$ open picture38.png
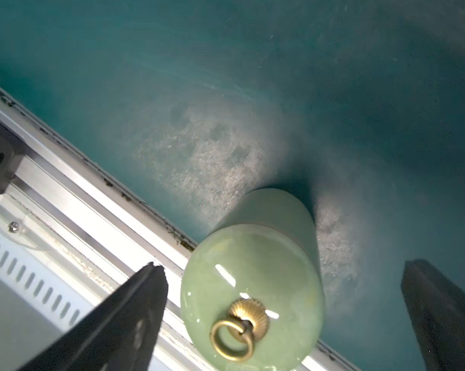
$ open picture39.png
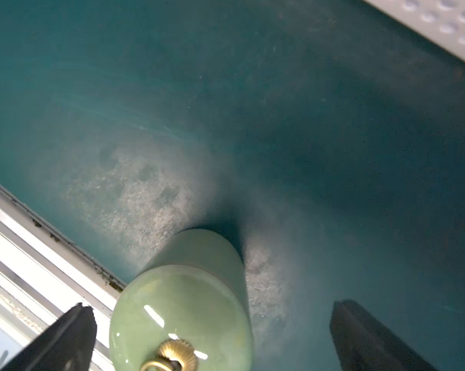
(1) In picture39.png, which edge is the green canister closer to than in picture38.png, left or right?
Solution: Left.
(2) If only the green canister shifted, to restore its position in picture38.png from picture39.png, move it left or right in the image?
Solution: Right.
